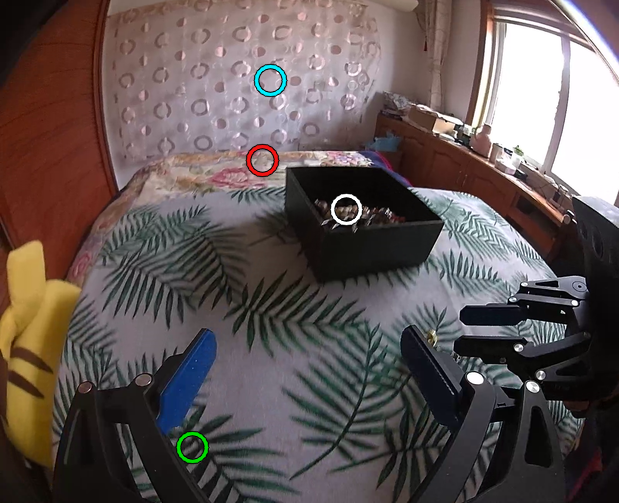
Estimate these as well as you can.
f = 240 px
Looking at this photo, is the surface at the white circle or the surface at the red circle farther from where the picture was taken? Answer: the surface at the red circle
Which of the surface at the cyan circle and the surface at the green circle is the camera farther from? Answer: the surface at the cyan circle
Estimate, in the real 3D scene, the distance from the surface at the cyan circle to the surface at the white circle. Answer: 75.3 inches
